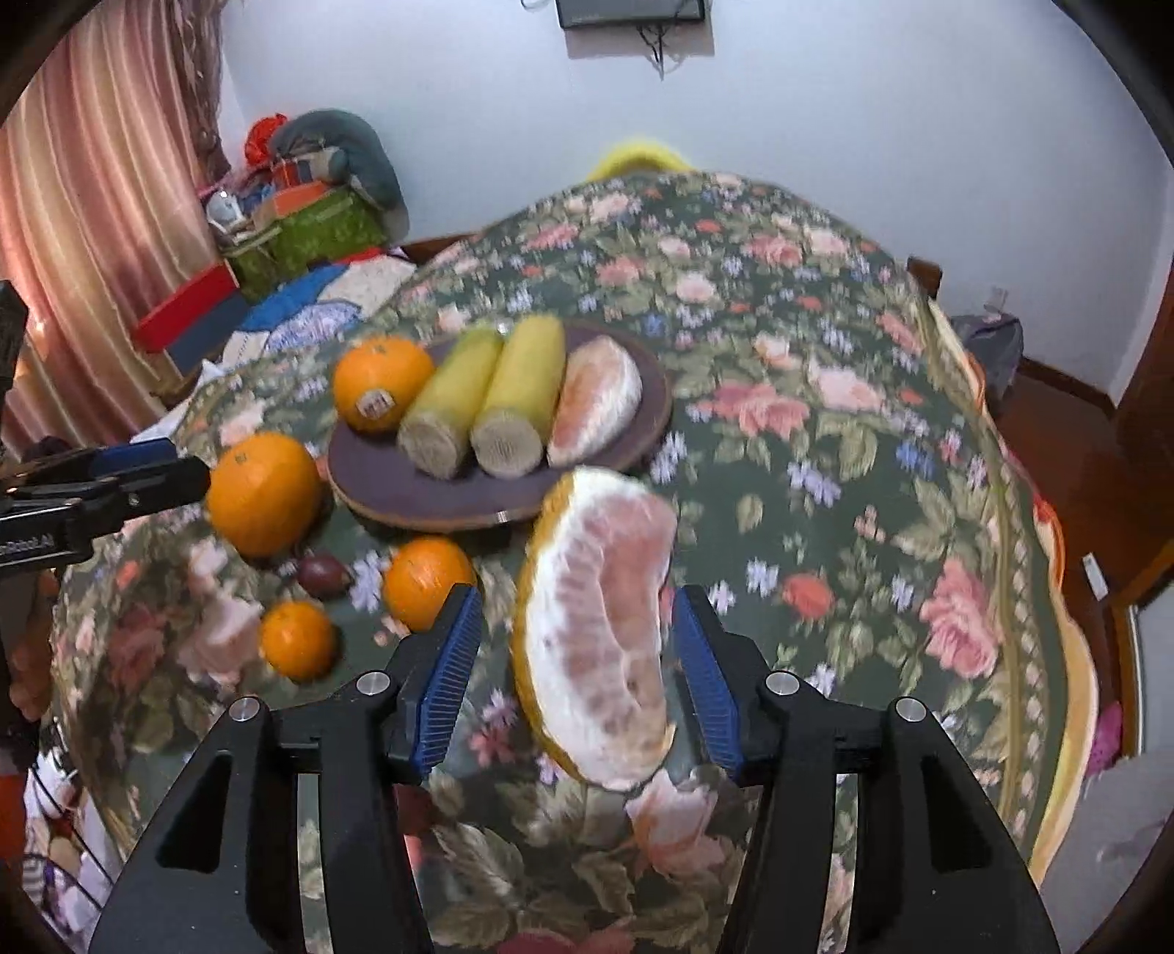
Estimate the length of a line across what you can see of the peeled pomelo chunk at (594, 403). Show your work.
True size ≈ 3.8 cm
Opposite edges: (560, 396), (634, 413)
Apparent size = √((634 - 560)² + (413 - 396)²) = 76 px
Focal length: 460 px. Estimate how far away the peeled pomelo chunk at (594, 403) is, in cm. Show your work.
Distance = focal length · true size / apparent size = 460 · 3.8 / 76 = 23.0 cm
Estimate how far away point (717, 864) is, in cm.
9.8
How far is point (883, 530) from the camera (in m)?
0.179
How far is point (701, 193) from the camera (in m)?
0.457
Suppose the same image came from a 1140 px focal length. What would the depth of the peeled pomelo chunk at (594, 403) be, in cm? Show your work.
Distance = focal length · true size / apparent size = 1140 · 3.8 / 76 = 57.0 cm
